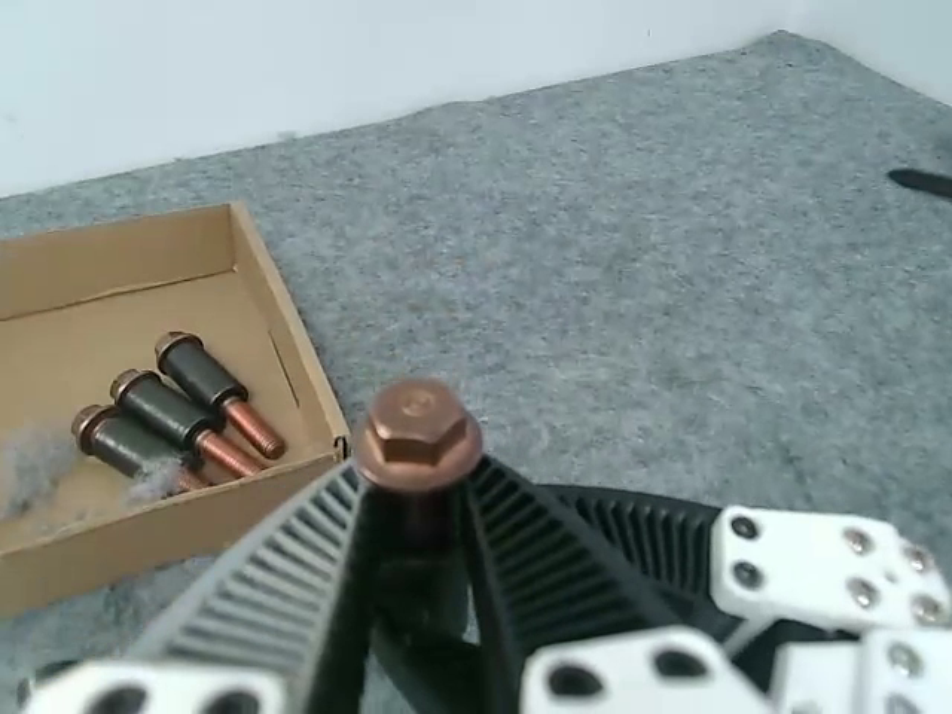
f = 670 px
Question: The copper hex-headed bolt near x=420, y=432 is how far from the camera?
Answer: approx. 11.2 centimeters

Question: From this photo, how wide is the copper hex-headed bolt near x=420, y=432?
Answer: approx. 2.0 centimeters

